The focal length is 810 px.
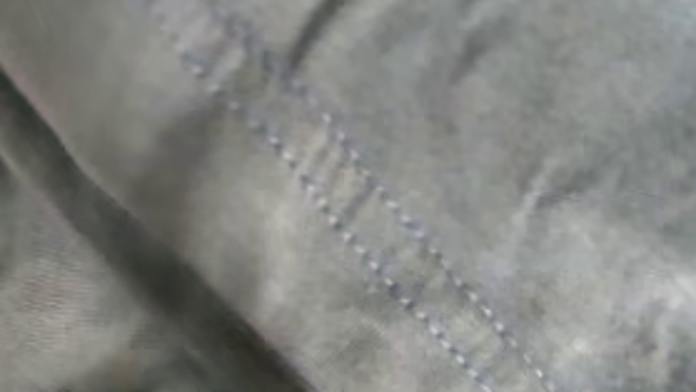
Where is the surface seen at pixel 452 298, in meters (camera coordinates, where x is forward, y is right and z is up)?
(0.105, 0.012, -0.013)

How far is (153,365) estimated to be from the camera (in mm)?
94

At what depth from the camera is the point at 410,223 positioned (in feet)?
0.333

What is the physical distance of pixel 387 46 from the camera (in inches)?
3.83

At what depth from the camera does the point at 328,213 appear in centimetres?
9.7

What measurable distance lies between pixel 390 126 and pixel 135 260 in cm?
3.4

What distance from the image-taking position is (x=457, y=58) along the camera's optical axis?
0.101 m

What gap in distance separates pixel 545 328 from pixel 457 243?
1.7 cm

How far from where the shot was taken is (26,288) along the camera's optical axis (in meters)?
0.087

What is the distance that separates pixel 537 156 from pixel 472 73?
0.53 inches

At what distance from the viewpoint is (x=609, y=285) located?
0.112 meters

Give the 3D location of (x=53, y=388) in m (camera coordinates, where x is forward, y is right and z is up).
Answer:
(0.090, -0.034, -0.022)

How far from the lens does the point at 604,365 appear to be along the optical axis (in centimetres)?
11.4

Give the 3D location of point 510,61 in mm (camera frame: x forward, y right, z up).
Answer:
(103, 19, 16)

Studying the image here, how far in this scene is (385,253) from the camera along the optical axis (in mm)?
101
